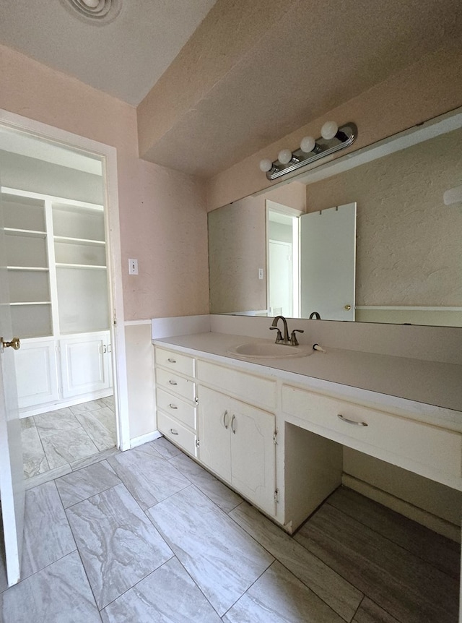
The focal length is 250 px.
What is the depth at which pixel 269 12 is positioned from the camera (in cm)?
92

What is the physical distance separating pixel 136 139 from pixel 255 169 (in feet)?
2.89

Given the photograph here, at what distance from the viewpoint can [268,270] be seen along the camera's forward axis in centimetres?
184

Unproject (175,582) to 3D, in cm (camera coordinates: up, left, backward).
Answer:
(-103, 21, -97)

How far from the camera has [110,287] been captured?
179cm

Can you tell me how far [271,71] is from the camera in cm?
109

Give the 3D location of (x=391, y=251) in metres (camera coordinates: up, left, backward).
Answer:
(0.29, -0.79, -1.25)

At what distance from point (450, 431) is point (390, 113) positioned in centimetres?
131

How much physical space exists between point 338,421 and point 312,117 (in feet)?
5.02

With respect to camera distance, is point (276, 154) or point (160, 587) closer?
point (160, 587)

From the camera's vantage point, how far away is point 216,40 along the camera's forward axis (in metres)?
1.15

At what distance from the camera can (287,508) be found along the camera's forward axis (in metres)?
1.12

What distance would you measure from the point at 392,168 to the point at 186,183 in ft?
4.91

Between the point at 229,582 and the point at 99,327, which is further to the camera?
the point at 99,327

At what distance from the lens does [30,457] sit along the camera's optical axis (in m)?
1.79

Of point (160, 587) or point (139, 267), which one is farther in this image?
point (139, 267)

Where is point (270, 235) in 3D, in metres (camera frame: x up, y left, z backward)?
(0.54, -0.28, -1.81)

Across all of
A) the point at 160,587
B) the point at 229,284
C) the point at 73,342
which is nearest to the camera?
the point at 160,587

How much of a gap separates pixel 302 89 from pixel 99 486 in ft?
7.78

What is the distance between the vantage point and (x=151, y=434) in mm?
1968

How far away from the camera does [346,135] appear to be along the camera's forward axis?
128 cm

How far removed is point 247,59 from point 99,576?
7.01 ft

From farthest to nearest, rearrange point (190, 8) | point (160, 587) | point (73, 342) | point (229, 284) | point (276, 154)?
1. point (73, 342)
2. point (229, 284)
3. point (276, 154)
4. point (190, 8)
5. point (160, 587)
